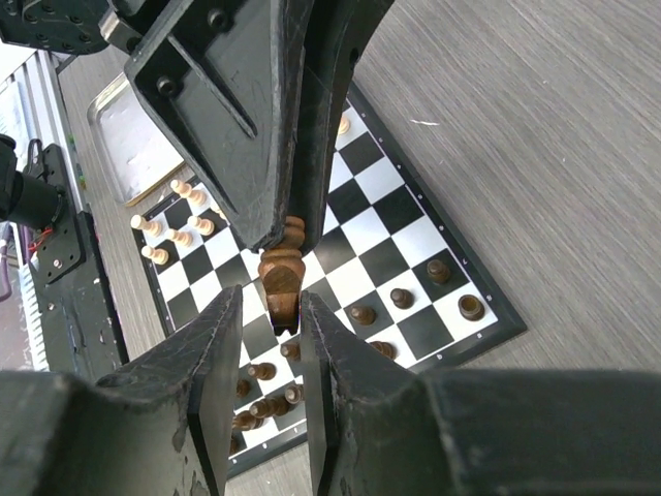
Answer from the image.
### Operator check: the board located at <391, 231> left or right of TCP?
right

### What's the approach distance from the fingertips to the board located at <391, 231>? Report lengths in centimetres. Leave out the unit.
16

